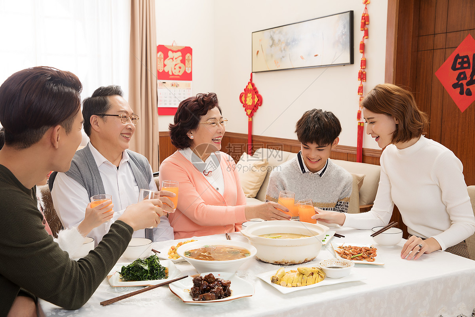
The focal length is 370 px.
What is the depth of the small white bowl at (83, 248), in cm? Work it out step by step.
Edges: (91, 237), (76, 260)
Real size ≈ 9.1 cm
Size in pixels = √((91 - 76)² + (260 - 237)²) = 27 px
Distance = focal length · real size / size in pixels = 370 · 9.1 / 27 = 124.7 cm
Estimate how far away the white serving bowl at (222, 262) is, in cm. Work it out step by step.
Edges: (177, 253), (256, 253)
Real size ≈ 24.9 cm
Size in pixels = 256 - 177 = 79 px
Distance = focal length · real size / size in pixels = 370 · 24.9 / 79 = 116.6 cm
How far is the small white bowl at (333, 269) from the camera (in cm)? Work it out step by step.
Edges: (317, 264), (354, 264)
Real size ≈ 11.8 cm
Size in pixels = 354 - 317 = 37 px
Distance = focal length · real size / size in pixels = 370 · 11.8 / 37 = 118.0 cm
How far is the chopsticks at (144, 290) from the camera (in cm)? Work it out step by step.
Edges: (100, 304), (187, 275)
Real size ≈ 26.0 cm
Size in pixels = √((187 - 100)² + (304 - 275)²) = 92 px
Distance = focal length · real size / size in pixels = 370 · 26.0 / 92 = 104.6 cm
